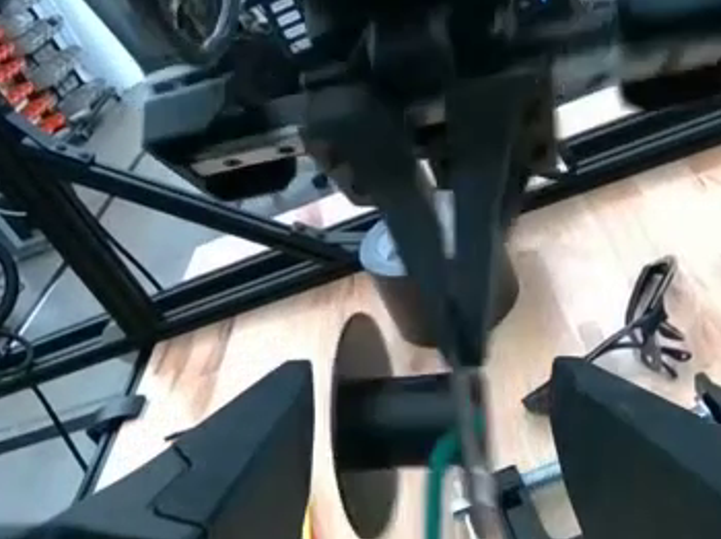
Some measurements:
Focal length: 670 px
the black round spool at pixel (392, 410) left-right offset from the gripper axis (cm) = left: 0.4
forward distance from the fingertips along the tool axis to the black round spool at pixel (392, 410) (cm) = 5.6
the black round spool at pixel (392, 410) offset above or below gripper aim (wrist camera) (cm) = down: 3.8
